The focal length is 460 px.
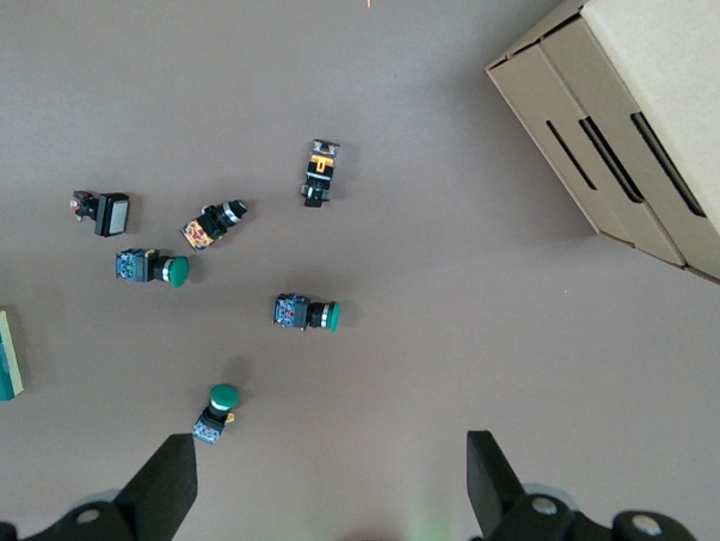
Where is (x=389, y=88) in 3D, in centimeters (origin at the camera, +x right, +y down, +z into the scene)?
(3.4, -20.5, 52.0)

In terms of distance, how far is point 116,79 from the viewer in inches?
20.62

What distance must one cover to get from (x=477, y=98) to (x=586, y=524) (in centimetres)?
49.4

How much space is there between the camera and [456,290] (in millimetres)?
585

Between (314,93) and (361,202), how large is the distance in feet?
0.440

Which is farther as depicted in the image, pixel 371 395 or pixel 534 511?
pixel 371 395

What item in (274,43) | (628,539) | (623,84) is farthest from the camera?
(274,43)

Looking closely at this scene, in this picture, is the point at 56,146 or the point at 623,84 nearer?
the point at 623,84

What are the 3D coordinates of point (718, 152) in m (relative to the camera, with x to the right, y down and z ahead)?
(0.228, -0.075, 0.291)

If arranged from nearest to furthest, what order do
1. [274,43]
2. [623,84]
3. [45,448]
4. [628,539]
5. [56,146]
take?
1. [628,539]
2. [623,84]
3. [274,43]
4. [56,146]
5. [45,448]

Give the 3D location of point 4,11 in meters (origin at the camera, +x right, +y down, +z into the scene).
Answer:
(-0.391, -0.285, 0.508)

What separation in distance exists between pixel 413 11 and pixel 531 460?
0.602 metres

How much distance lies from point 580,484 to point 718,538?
0.232 metres

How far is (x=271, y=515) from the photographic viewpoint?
2.259 feet

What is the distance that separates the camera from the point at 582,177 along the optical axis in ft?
1.560

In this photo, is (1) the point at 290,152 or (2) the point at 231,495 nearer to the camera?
(1) the point at 290,152

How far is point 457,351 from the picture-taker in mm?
608

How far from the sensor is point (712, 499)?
663mm

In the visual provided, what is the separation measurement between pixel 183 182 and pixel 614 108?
45.6 centimetres

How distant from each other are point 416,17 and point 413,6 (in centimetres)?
1.1

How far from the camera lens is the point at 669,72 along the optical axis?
0.279 metres

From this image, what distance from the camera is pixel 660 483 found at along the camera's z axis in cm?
65.8

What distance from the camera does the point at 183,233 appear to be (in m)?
0.546
